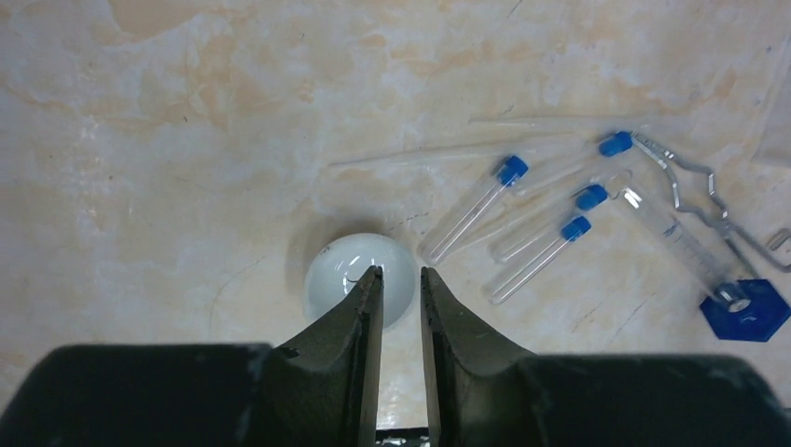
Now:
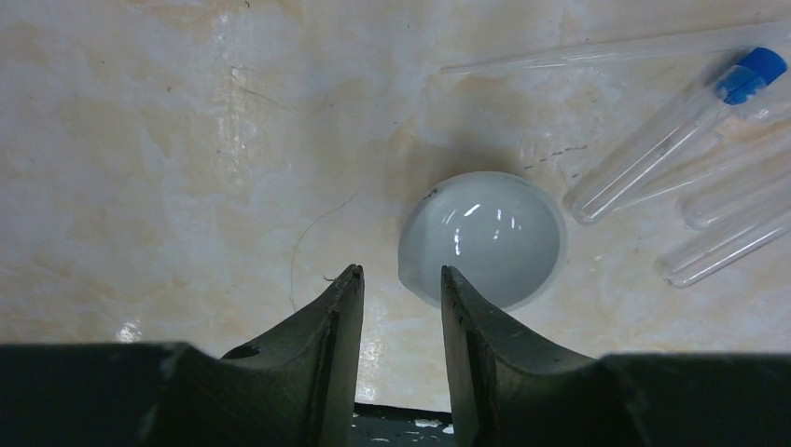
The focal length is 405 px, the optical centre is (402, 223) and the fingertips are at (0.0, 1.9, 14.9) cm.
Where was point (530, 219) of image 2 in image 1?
[395, 264]
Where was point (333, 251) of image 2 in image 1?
[247, 301]
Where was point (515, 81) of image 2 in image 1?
[378, 172]
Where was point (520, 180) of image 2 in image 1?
[386, 238]
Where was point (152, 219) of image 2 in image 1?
[79, 285]
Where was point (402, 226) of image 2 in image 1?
[303, 276]
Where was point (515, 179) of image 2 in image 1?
[383, 237]
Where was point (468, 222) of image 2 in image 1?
[352, 269]
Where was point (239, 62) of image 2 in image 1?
[175, 158]
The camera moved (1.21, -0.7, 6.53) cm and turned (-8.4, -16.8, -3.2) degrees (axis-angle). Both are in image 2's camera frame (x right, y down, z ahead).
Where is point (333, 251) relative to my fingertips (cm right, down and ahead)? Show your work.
Same point in image 1: (247, 301)
Lens distortion: small
With the camera's turn undone = (247, 301) rotated by (8.4, 16.8, 3.2) degrees = (372, 232)
Disparity in x = 372 − 333 = 39 px
Pixels from centre = 372 − 402 = -30 px
Depth = (focal length × move right − pixels from centre × move ahead) ÷ disparity = (405 × 1.21 − (-30) × 6.53) ÷ 39 = (490.05 − (-195.9)) ÷ 39 = 685.95 ÷ 39 = 17.6 cm
Right of the camera = (x − centre x) × depth ÷ focal length = (333 − 402) × 17.6 ÷ 405 = -3.0 cm
Down from the camera = (y − centre y) × depth ÷ focal length = (251 − 223) × 17.6 ÷ 405 = 1.2 cm
Offset = (right, down, depth) − fingertips = (-3.0, 1.2, 17.6) − (0.0, 1.9, 14.9) = (-3.0, -0.7, 2.7) cm
Would closing now pinch that exact spot? no
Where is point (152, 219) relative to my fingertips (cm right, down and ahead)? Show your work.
Same point in image 1: (79, 285)
Lens distortion: small
With the camera's turn undone = (79, 285) rotated by (8.4, 16.8, 3.2) degrees = (241, 208)
Disparity in x = 241 − 152 = 89 px
Pixels from centre = 241 − 402 = -161 px
Depth = (focal length × move right − pixels from centre × move ahead) ÷ disparity = (405 × 1.21 − (-161) × 6.53) ÷ 89 = (490.05 − (-1051.33)) ÷ 89 = 1541.38 ÷ 89 = 17.3 cm
Right of the camera = (x − centre x) × depth ÷ focal length = (152 − 402) × 17.3 ÷ 405 = -10.7 cm
Down from the camera = (y − centre y) × depth ÷ focal length = (219 − 223) × 17.3 ÷ 405 = -0.2 cm
Offset = (right, down, depth) − fingertips = (-10.7, -0.2, 17.3) − (0.0, 1.9, 14.9) = (-10.7, -2.1, 2.4) cm
Would closing now pinch that exact spot? no
